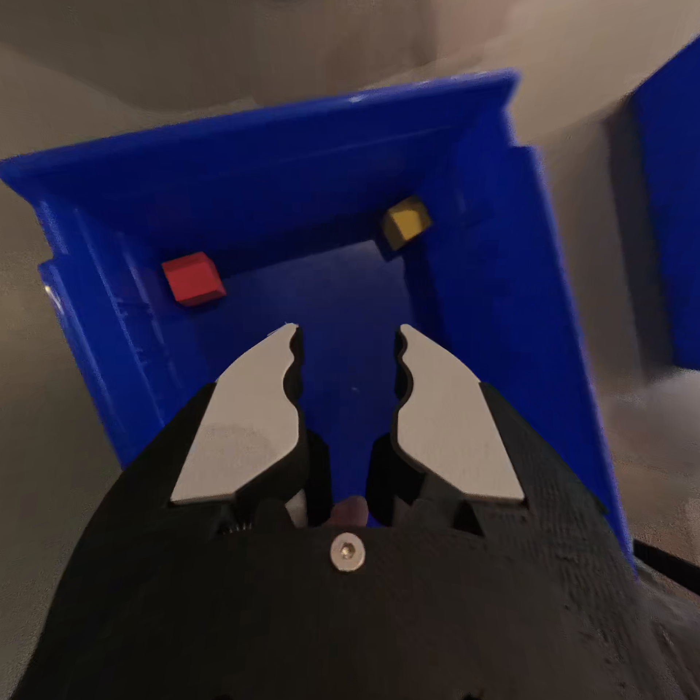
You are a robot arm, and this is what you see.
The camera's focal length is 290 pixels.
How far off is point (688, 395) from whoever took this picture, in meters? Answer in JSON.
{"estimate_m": 0.300}
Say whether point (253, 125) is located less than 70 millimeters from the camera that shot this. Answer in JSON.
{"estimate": false}
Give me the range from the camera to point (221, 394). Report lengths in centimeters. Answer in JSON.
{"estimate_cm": 8.8}
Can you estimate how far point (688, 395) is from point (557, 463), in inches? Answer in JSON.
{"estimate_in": 14.9}
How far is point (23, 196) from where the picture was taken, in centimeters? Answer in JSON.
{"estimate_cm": 10.7}
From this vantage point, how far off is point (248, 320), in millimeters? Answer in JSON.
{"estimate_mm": 214}
